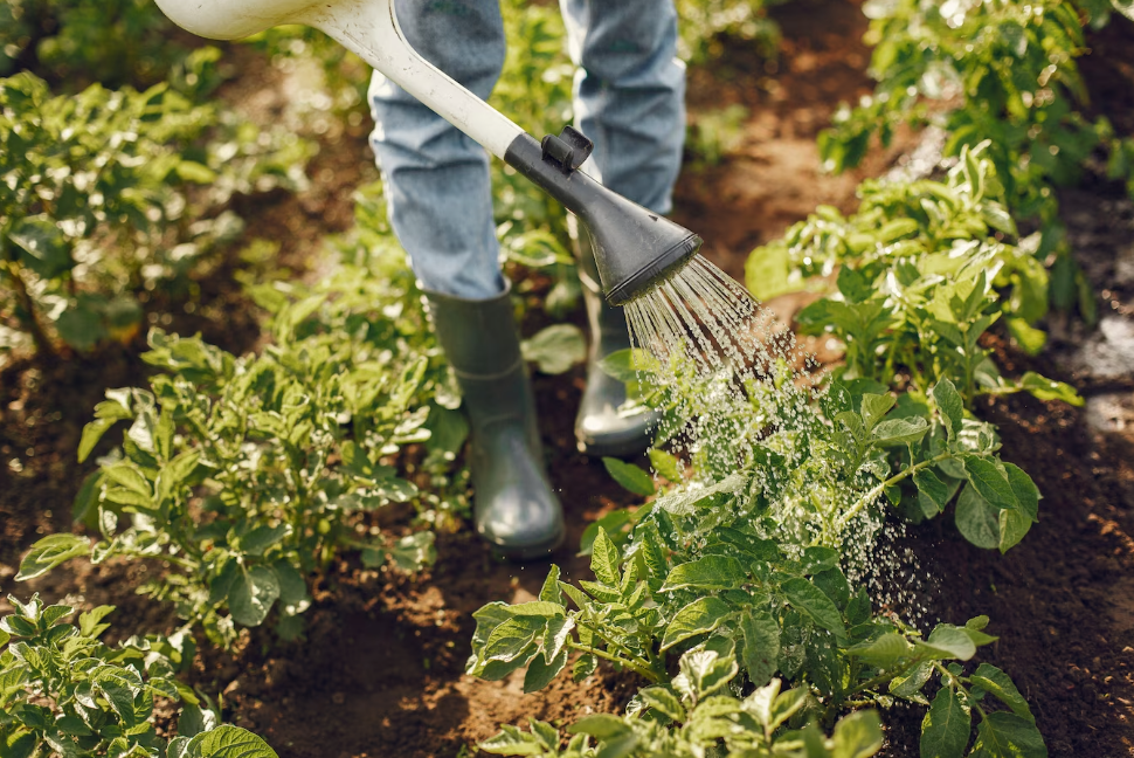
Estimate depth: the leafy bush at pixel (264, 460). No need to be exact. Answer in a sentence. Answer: From the lens, the leafy bush at pixel (264, 460) is about 161 centimetres away.
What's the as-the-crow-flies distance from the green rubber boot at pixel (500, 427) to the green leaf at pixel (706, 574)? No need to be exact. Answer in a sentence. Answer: Taking depth into account, the green rubber boot at pixel (500, 427) and the green leaf at pixel (706, 574) are 50 centimetres apart.
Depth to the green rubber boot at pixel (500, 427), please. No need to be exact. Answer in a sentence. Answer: The green rubber boot at pixel (500, 427) has a depth from the camera of 174 centimetres.
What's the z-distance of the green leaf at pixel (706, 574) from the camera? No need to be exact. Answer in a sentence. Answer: Seen from the camera, the green leaf at pixel (706, 574) lies at a depth of 130 centimetres.
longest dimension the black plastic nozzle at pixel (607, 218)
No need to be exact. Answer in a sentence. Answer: From one end to the other, the black plastic nozzle at pixel (607, 218) is roughly 19 centimetres.
